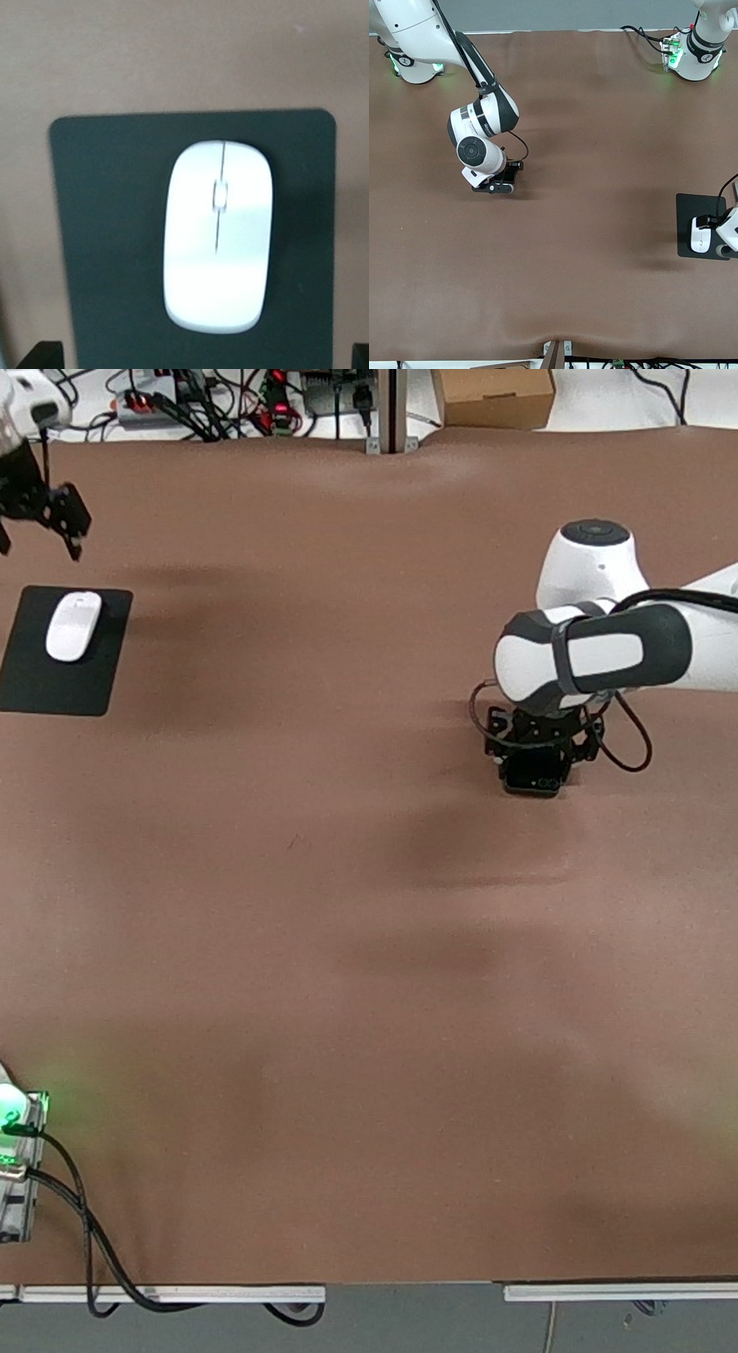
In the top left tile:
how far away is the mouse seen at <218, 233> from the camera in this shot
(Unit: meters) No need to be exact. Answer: 0.27 m.
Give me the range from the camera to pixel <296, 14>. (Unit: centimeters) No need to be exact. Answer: 25 cm.
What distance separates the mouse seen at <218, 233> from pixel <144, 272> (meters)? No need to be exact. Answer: 0.06 m.
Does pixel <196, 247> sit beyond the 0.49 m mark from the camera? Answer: No.
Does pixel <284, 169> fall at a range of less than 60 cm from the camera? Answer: Yes.
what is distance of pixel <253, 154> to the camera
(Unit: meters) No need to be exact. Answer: 0.26 m.
